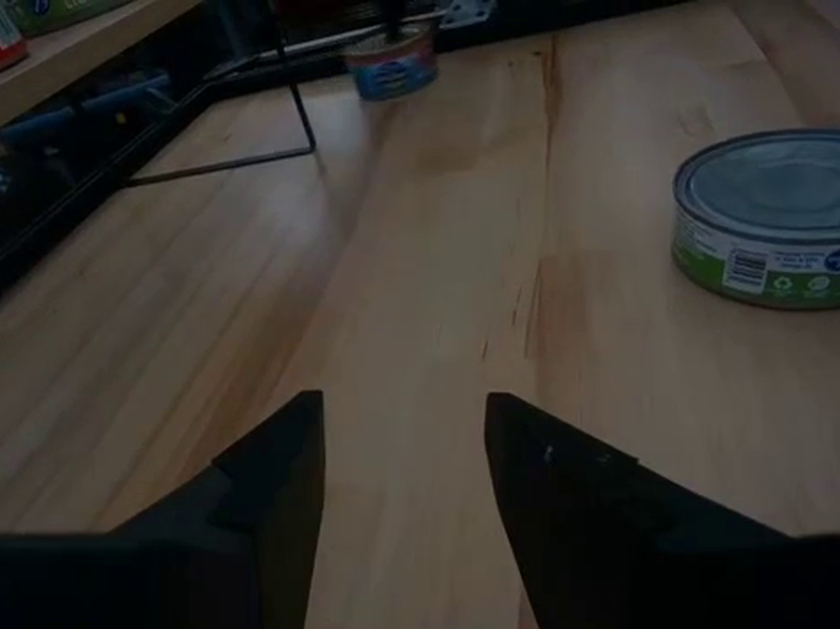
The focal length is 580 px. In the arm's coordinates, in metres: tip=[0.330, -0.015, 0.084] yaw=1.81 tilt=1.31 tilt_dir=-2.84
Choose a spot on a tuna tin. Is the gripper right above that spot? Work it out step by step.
Tuna tin: at (801, 216)
Going straight down, the gripper lands: below the image
Offset right in the image ≈ 0.142 m
Offset up in the image ≈ 0.109 m
Image right, in the arm's axes = (cos(yaw), sin(yaw)) = (cos(1.81), sin(1.81)) = (-0.237, 0.972)
Image up, in the arm's axes = (-sin(yaw), cos(yaw)) = (-0.972, -0.237)
Move = offset right × image right + offset up × image up = 0.142 × (-0.237, 0.972) + 0.109 × (-0.972, -0.237) = (-0.140, 0.112) m
Goal = tip + move = (0.330, -0.015) + (-0.140, 0.112) = (0.190, 0.097) m
Length of the move = √((-0.140)² + 0.112²) = 0.179 m
Lined up (within 0.02 m)? 0.179 ≥ 0.02, so no
